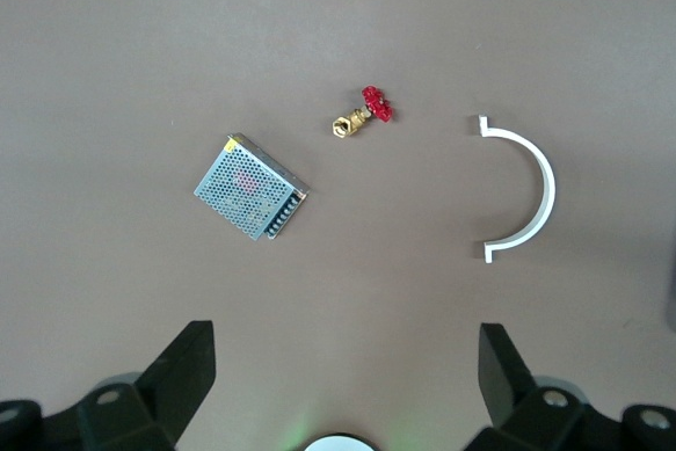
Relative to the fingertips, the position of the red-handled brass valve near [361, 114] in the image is higher.
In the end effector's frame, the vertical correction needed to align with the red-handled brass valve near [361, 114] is 4 inches up.
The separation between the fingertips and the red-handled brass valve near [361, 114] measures 17 inches.
